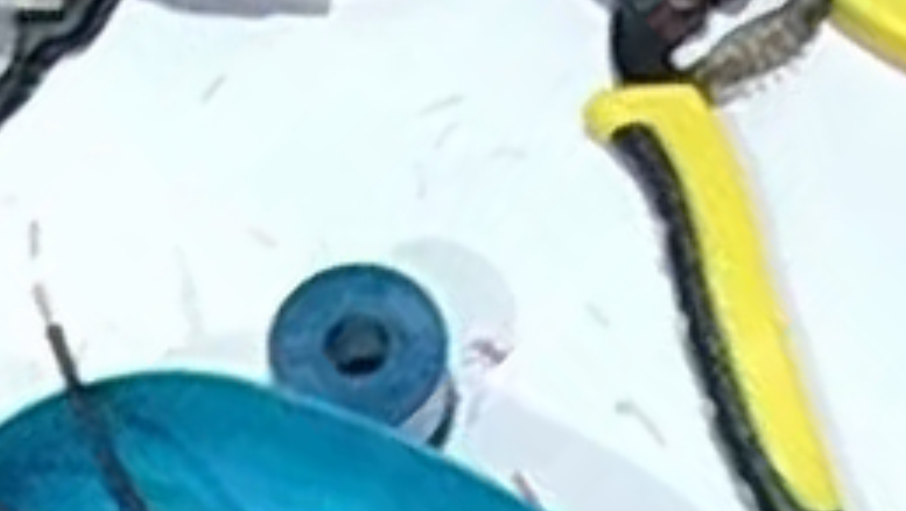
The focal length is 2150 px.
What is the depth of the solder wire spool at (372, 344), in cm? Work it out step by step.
Opposite edges: (267, 355), (451, 355)
Actual size ≈ 3.2 cm
Apparent size = 451 - 267 = 184 px
Depth = focal length * actual size / apparent size = 2150 * 3.2 / 184 = 37.4 cm
